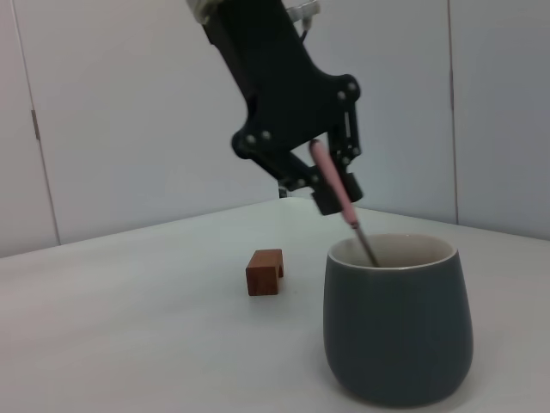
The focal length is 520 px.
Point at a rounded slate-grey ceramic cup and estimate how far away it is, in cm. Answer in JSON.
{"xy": [400, 342], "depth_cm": 29.7}
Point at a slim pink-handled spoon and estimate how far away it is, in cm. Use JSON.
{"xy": [321, 158], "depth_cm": 35.1}
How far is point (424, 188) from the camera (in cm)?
74.8
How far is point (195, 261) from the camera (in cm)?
66.3
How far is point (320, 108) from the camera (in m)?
0.337
